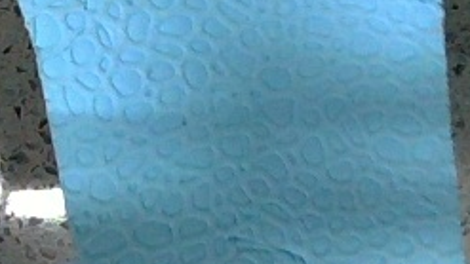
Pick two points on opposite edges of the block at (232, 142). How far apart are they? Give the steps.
Actual size ≈ 5.4 cm
Endpoints: (59, 171), (448, 108)
Apparent size = √((448 − 59)² + (171 − 108)²) = 394 px
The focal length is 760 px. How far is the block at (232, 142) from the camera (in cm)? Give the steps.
Distance = focal length × actual size ÷ apparent size = 760 × 5.4 ÷ 394 = 10.4 cm
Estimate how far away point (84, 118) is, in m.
0.102
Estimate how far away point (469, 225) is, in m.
0.172
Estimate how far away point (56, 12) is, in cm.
10.0
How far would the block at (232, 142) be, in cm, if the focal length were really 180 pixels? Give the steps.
Distance = focal length × actual size ÷ apparent size = 180 × 5.4 ÷ 394 = 2.5 cm
